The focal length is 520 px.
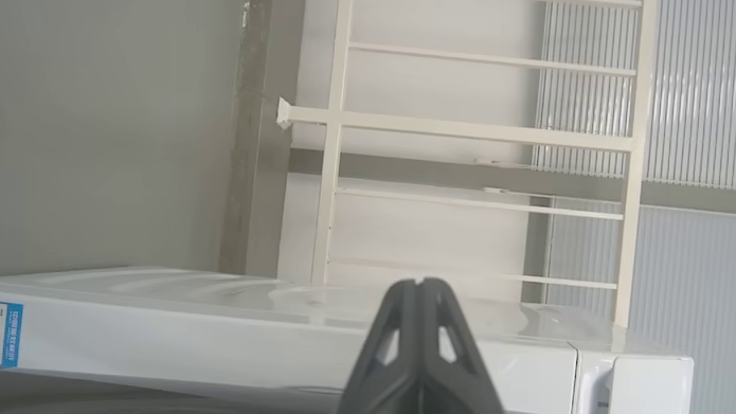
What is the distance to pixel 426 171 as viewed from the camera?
1143 millimetres

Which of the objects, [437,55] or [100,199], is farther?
[437,55]

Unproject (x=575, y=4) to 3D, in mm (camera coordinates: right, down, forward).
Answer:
(442, -432, 1056)

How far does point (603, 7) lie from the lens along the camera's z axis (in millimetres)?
1049

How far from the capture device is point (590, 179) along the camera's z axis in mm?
1085

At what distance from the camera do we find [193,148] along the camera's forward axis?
96.0cm

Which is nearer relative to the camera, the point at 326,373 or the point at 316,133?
the point at 326,373

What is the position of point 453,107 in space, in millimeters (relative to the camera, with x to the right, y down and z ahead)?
(189, -216, 1118)

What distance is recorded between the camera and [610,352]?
1.450ft

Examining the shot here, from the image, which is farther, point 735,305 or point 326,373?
point 735,305

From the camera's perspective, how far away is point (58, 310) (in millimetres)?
513

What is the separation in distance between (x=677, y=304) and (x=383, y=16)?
894 mm

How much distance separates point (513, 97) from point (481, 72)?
8.8 centimetres

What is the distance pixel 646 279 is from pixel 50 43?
112.2 centimetres

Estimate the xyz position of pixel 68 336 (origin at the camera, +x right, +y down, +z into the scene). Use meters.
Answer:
(-0.272, 0.118, 0.510)

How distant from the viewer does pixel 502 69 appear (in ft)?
3.599

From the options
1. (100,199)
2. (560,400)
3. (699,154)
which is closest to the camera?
(560,400)

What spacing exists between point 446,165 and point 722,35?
2.159 feet

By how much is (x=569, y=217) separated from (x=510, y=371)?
0.720 meters

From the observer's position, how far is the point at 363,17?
3.763ft

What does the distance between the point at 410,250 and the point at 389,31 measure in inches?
18.98

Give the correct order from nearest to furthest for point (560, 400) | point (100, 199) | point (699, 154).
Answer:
point (560, 400)
point (100, 199)
point (699, 154)

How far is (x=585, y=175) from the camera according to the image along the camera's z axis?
1.087 m
